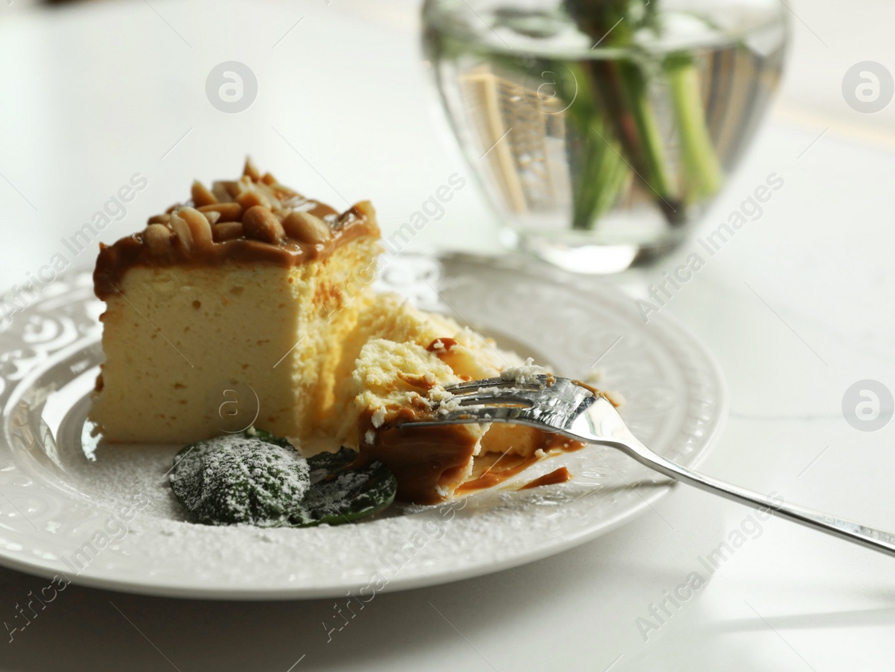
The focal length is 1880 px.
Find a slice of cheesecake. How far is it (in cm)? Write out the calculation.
Pixel: (230, 314)
Edges: (98, 423), (365, 202)
Size in pixels = sqrt((365 - 98)^2 + (423 - 202)^2) = 347 px
Actual size: about 8.6 cm
Distance = focal length * actual size / size in pixels = 1880 * 8.6 / 347 = 46.6 cm
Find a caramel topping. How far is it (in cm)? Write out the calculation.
Pixel: (235, 230)
Edges: (100, 251), (372, 207)
Size in pixels = sqrt((372 - 100)^2 + (251 - 207)^2) = 276 px
Actual size: about 6.7 cm
Distance = focal length * actual size / size in pixels = 1880 * 6.7 / 276 = 45.6 cm
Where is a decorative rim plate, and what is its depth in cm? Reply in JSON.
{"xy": [119, 509], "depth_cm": 41.4}
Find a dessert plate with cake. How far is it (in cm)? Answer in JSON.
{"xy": [272, 410], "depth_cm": 46.6}
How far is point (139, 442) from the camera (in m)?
0.463
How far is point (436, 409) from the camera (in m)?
0.426
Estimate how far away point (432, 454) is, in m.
0.418
